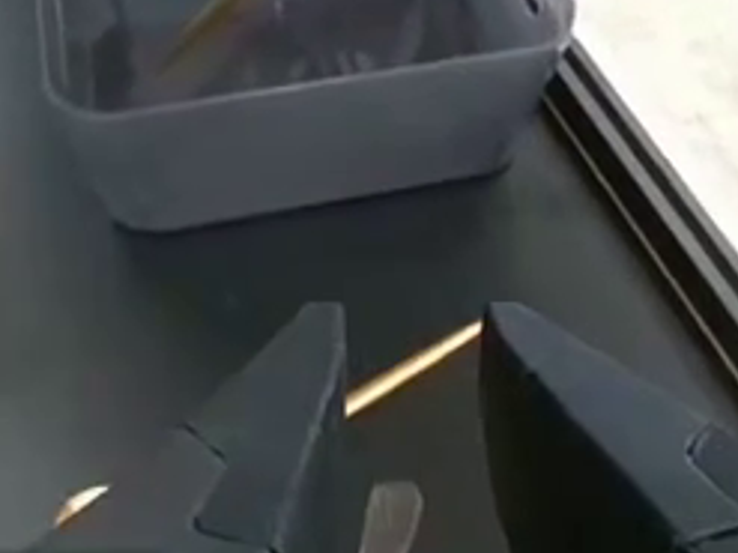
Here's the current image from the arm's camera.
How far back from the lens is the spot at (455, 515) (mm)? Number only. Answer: 339
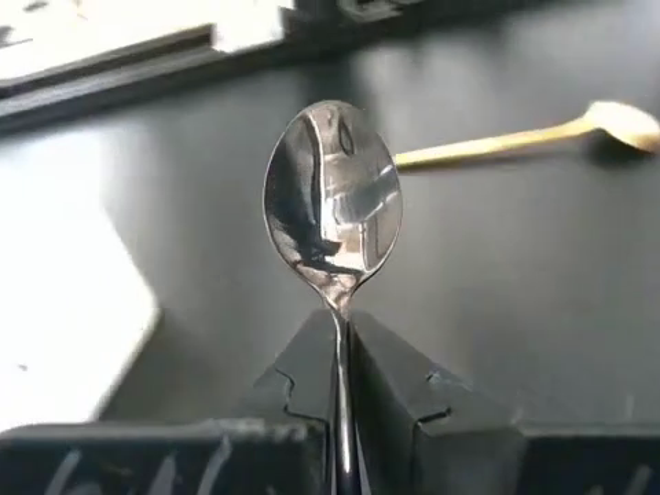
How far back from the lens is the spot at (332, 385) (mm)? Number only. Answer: 69
